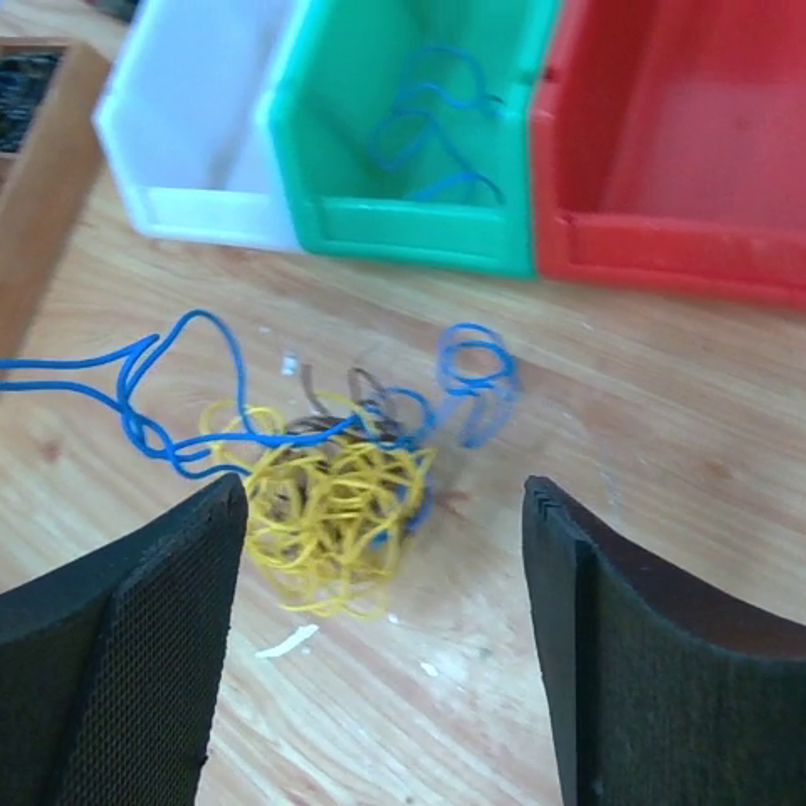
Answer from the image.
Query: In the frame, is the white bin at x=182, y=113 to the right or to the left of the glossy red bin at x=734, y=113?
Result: left
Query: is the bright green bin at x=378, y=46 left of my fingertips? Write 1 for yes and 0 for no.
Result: 1
